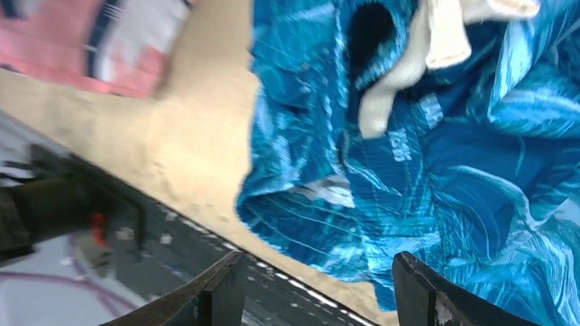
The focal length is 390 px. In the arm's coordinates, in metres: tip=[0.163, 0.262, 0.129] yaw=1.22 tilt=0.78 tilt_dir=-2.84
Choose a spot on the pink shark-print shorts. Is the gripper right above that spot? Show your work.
Pink shark-print shorts: pixel (89, 43)
Where the gripper would land: (383, 217)
Gap right in the image ≈ -0.219 m
Gap up in the image ≈ 0.096 m
Image right, in the arm's axes = (cos(yaw), sin(yaw)) = (cos(1.22), sin(1.22)) = (0.344, 0.939)
Image up, in the arm's axes = (-sin(yaw), cos(yaw)) = (-0.939, 0.344)
Move = gap right * image right + gap up * image up = -0.219 * (0.344, 0.939) + 0.096 * (-0.939, 0.344) = (-0.165, -0.173) m
New position = tip + move = (0.163, 0.262) + (-0.165, -0.173) = (-0.002, 0.089) m
Length of the move = sqrt((-0.165)^2 + (-0.173)^2) = 0.239 m
Lined up (within 0.02 m)? 0.239 >= 0.02, so no
